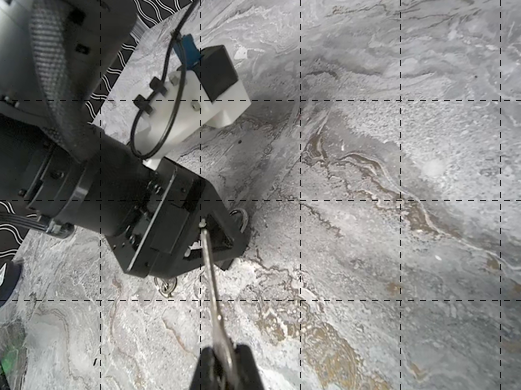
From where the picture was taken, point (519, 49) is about 21.5 cm away.
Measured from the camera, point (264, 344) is 22.0 cm away.
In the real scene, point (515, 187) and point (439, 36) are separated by 13.0 cm, point to point.
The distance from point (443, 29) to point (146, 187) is 24.5 cm.
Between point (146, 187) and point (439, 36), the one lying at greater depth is point (439, 36).
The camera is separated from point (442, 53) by 24.6 cm.
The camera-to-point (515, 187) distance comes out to 18.3 cm.
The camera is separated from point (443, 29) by 25.5 cm.
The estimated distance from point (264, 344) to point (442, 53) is 23.3 cm.
